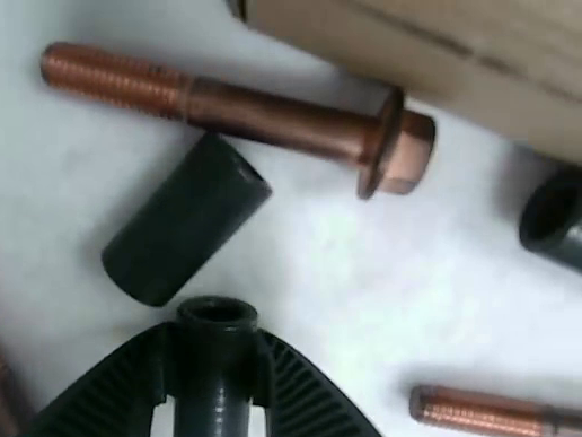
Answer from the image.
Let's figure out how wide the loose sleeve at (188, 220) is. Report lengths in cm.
approximately 1.7 centimetres
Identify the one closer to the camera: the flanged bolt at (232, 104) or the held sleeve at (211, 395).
the flanged bolt
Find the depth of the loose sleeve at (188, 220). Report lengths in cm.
approximately 9.9 centimetres
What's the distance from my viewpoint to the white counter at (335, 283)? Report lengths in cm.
approximately 11.0 centimetres
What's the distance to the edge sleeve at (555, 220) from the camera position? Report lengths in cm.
approximately 9.5 centimetres
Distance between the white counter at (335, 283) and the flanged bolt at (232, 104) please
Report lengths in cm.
approximately 4.3 centimetres
